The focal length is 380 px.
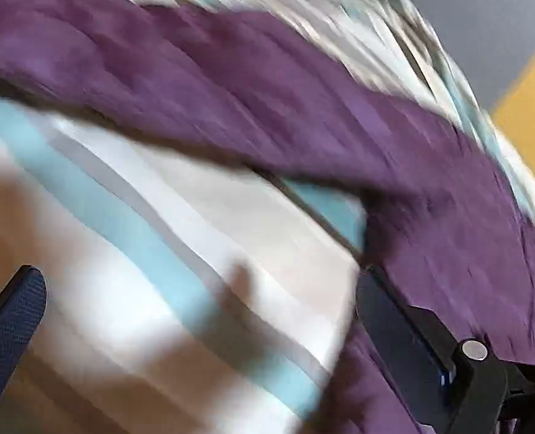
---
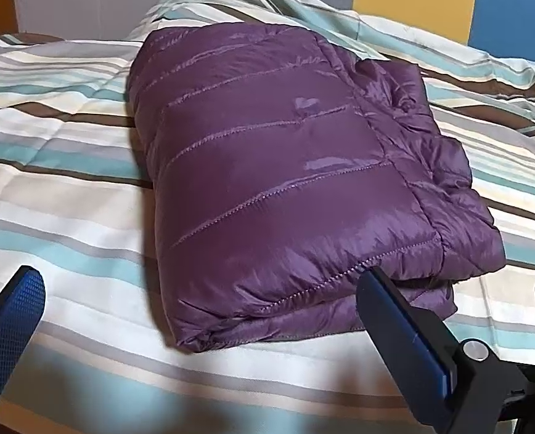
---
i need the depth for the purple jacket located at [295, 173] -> 236 millimetres
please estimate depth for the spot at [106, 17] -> 1287 millimetres
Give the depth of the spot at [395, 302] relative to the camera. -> 100 millimetres
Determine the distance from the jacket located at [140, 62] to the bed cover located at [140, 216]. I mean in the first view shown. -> 82 millimetres
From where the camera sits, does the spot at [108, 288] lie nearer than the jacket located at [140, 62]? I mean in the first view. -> yes
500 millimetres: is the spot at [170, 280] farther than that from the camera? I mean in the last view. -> no
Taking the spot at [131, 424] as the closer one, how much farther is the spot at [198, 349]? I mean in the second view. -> 37 millimetres
